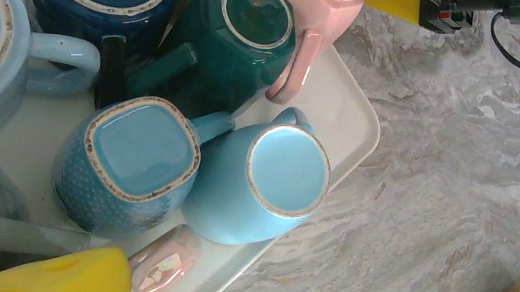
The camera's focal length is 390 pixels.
Question: Which image half, left or right, should the arm drop a lid in so it shares a side with the part of the tray at (344, 119)?
Answer: Right

Question: Viewing the camera frame through a mirror by mistake, on which side of the gripper would the dark green mug at (228, 47) seem to be, left or right?
Answer: Right

Question: From the camera's view, which side of the dark green mug at (228, 47) should I push, left or right, to slide it away from the pink mug at (326, 9)?
Answer: Right

Question: Which side of the photo, bottom or top, should a crop start from so that the light blue mug at (261, 182) disappears before the pink mug at (326, 9)?
Answer: Bottom

